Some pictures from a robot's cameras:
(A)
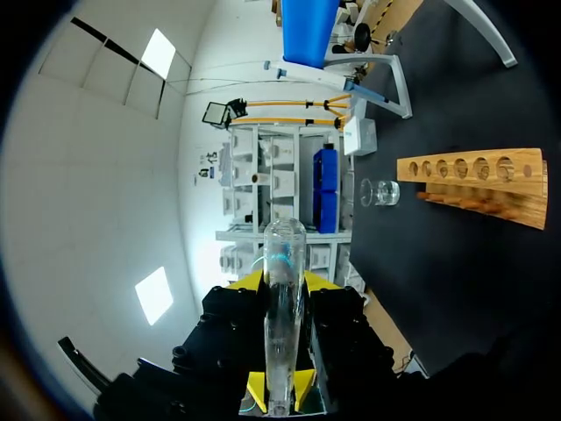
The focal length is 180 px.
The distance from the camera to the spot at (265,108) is 221 cm.
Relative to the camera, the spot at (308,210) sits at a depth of 241 cm.
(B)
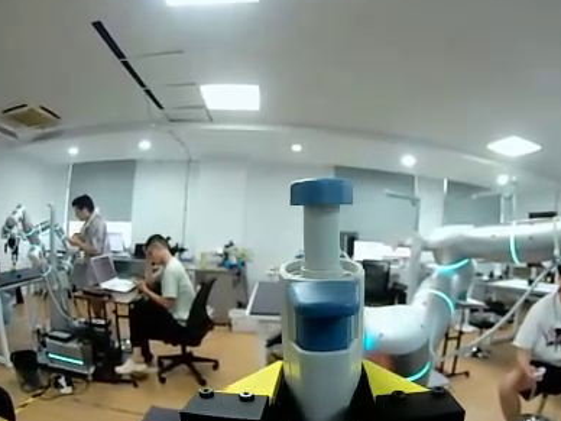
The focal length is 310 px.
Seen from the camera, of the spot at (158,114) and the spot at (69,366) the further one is the spot at (158,114).
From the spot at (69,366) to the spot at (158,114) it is 292 cm.
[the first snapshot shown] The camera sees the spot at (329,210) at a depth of 181 cm.
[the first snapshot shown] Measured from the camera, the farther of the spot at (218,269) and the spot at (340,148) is the spot at (218,269).
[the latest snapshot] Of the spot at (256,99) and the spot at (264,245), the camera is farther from the spot at (264,245).
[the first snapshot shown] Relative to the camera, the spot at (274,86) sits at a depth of 217 cm.
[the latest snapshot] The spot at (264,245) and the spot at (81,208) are 328 cm apart.
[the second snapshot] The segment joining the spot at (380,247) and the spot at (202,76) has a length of 417 cm.
